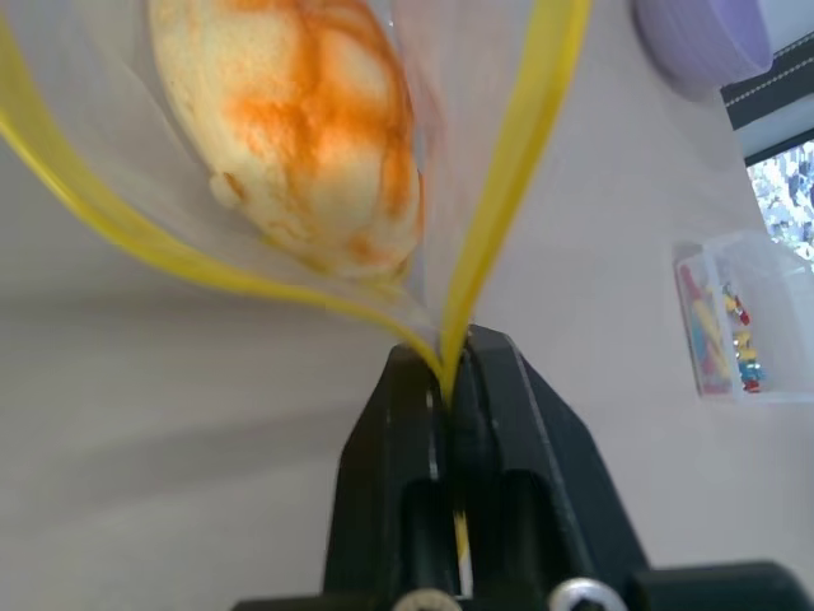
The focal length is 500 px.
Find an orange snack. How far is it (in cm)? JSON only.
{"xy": [286, 89], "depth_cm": 10.6}
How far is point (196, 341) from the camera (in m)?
0.109
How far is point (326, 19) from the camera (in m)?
0.113
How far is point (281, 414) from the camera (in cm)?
11.4
